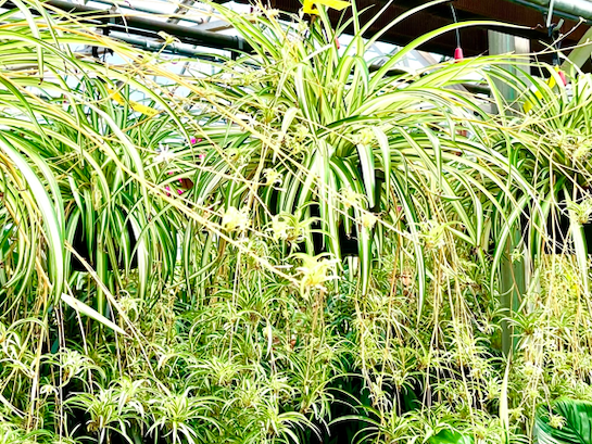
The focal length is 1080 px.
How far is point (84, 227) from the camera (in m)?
1.819
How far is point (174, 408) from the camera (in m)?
1.846
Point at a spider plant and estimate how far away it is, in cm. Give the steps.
Position in the image: (344, 136)
Edges: (204, 81), (490, 197)
Span in the image = √((490 − 204)² + (197 − 81)²) = 309 px
Real span ≈ 56.2 cm
Distance = focal length × real span ÷ span in the image = 1080 × 56.2 ÷ 309 = 196.4 cm
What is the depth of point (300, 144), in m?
1.862
